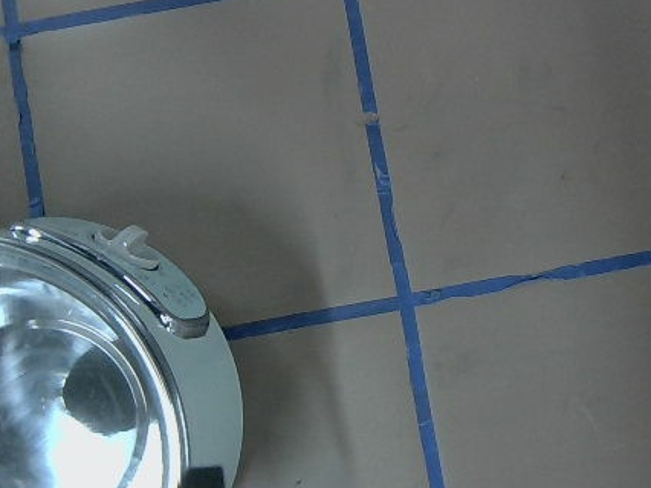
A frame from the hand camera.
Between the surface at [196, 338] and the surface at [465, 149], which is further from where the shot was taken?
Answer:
the surface at [465, 149]
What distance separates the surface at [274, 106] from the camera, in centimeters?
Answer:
50 centimeters
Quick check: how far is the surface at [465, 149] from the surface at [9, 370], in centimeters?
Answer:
33 centimeters
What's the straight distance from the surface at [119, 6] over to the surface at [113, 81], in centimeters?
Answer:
5 centimeters
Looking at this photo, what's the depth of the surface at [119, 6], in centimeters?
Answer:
51 centimeters
